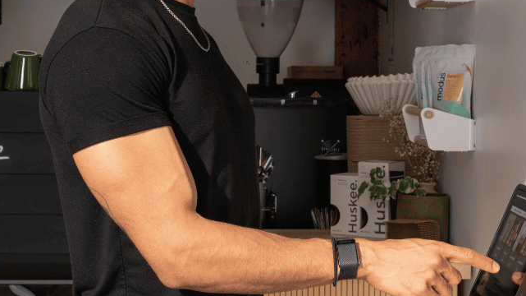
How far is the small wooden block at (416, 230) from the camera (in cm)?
221.5
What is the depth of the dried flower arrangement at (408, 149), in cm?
249.4
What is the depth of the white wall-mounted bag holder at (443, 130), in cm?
208.6
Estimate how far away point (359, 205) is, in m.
2.332
